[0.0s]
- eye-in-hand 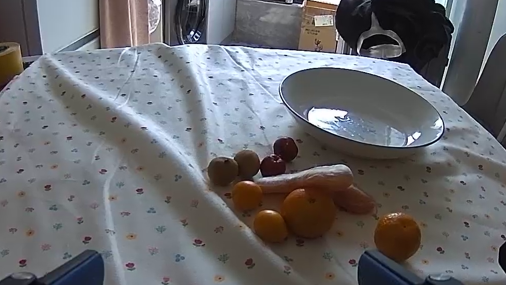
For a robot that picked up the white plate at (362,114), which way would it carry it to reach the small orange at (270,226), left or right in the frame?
left
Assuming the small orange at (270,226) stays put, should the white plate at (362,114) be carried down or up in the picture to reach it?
down
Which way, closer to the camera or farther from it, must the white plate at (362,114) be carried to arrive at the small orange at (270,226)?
closer
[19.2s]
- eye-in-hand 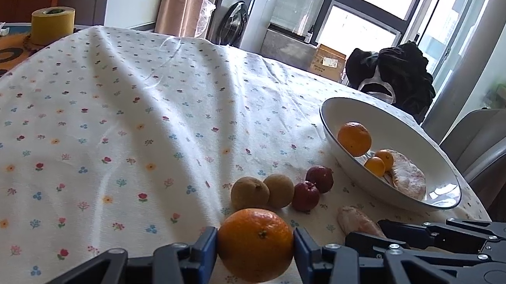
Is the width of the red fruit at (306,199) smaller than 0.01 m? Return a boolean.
false
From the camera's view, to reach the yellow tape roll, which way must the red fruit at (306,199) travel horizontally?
left
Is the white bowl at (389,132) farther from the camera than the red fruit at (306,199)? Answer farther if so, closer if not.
farther
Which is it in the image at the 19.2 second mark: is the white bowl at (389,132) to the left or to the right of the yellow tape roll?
right
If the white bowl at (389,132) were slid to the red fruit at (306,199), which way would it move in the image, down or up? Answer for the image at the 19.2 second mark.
down
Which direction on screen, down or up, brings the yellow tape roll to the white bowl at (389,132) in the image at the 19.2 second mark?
down
